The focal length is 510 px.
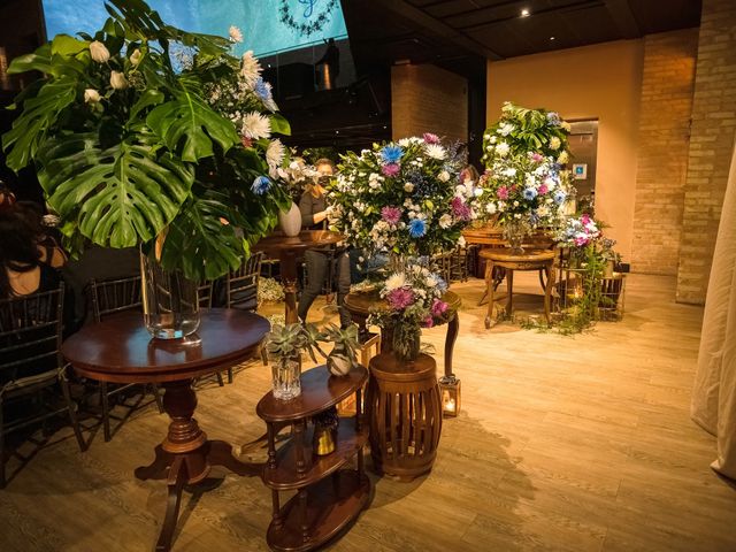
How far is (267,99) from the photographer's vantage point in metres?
2.02

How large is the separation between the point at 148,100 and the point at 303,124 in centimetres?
893

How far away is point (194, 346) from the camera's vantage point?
2.00m

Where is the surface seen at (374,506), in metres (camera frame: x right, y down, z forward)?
(0.03, 1.03, 2.26)

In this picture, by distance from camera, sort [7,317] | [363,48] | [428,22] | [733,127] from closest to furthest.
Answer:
[7,317] < [733,127] < [428,22] < [363,48]

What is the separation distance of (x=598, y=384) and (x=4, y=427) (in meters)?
3.57

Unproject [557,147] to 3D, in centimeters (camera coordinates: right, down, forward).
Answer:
(191, -130, 511)

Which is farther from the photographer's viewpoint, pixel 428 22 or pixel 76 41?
pixel 428 22

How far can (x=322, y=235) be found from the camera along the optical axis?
13.3ft

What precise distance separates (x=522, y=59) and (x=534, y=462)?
7.15 m

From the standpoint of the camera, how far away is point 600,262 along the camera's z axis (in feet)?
15.2

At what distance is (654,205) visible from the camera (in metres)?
7.27

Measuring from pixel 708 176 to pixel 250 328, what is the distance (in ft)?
17.6

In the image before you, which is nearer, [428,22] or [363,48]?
[428,22]

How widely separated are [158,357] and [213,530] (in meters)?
0.83

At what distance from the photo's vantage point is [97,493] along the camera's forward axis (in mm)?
2408

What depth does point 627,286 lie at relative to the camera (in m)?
6.51

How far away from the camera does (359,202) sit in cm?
255

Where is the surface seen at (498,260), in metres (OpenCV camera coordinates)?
(1.19, -0.14, 4.62)

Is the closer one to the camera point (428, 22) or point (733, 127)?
point (733, 127)

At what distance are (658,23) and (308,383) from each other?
6.95 meters

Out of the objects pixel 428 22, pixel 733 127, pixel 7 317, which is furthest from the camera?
pixel 428 22

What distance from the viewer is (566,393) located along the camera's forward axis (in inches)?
132
